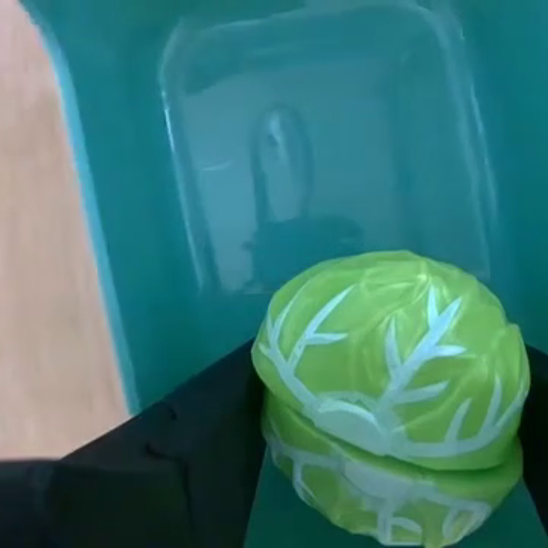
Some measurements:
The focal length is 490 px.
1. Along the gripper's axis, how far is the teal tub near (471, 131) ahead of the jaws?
3.9 cm
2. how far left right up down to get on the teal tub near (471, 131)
2.3 cm to the right, then 4.8 cm up
